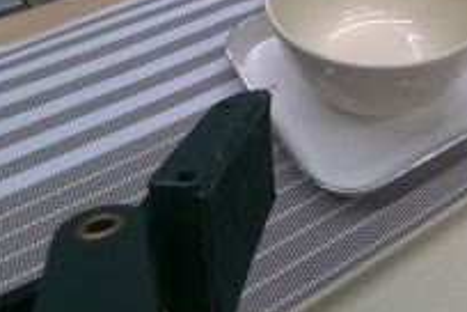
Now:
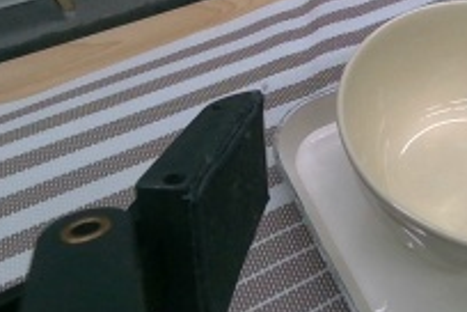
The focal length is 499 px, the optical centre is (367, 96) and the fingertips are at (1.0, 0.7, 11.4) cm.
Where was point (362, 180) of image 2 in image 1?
[294, 50]
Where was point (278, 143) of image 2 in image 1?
[231, 49]
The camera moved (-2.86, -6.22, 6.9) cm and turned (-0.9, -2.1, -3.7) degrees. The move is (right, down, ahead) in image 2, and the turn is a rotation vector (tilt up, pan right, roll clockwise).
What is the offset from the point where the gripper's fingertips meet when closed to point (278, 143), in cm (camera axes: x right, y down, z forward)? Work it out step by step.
In image 1: (231, 49)
Lens distortion: small
With the camera's turn undone = (231, 49) rotated by (0.9, 2.1, 3.7) degrees = (254, 34)
Parallax in y = 34 - 143 = -109 px
Pixels from centre = 34 - 96 = -62 px
Depth = (focal length * move down - pixels from centre * move ahead) / parallax = (499 * (-6.22) - (-62) * 6.9) / (-109) = (-3103.78 - (-427.8)) / (-109) = -2675.98 / (-109) = 24.6 cm
Right of the camera = (x - centre x) * depth / focal length = (278 - 367) * 24.6 / 499 = -4.4 cm
Down from the camera = (y - centre y) * depth / focal length = (143 - 96) * 24.6 / 499 = 2.3 cm
From the fingertips = (right, down, depth) - fingertips = (-4.4, 2.3, 24.6) - (1.0, 0.7, 11.4) = (-5.4, 1.6, 13.2) cm
Is that point where the fingertips would close? no
